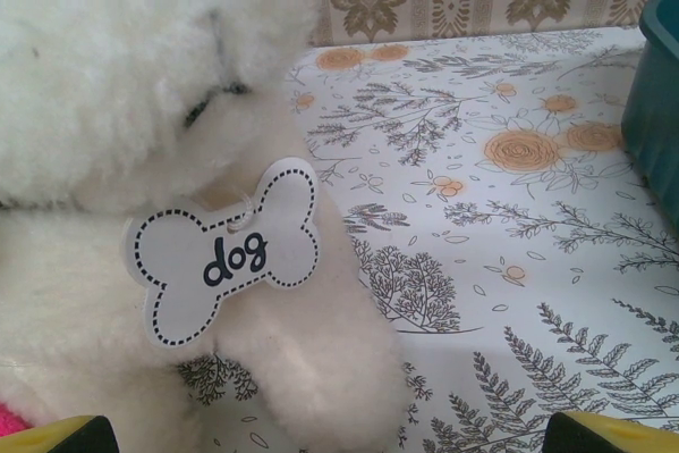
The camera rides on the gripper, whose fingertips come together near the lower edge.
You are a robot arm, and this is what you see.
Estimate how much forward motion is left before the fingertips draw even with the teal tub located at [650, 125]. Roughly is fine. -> 0.14m.
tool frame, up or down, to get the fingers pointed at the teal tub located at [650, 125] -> Up.
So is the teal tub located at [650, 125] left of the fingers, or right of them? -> Right.
